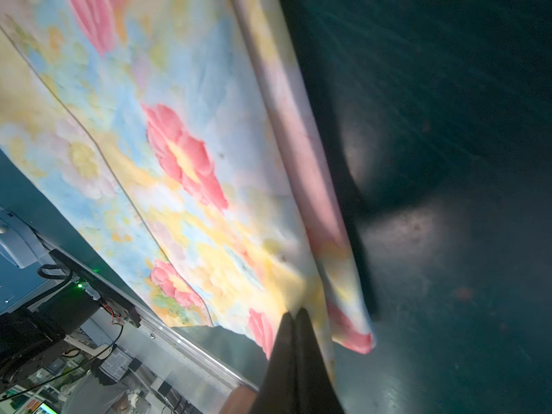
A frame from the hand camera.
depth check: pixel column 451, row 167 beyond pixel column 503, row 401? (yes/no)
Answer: No.
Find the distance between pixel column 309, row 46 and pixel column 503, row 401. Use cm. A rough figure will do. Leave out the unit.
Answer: 17
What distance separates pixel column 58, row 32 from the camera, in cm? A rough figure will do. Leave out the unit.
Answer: 9
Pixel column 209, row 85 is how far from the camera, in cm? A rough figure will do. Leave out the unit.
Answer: 7
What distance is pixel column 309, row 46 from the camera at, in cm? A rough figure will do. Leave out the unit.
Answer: 7
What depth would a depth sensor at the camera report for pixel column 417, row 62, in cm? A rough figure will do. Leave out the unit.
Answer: 6
